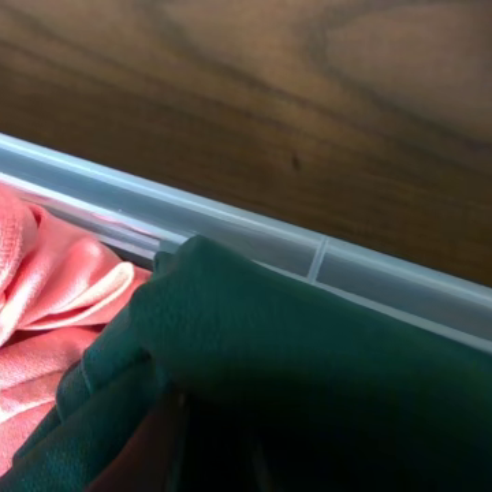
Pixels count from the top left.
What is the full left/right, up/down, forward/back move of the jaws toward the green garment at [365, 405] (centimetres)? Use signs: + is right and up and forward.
[2.6, 1.3, -1.3]
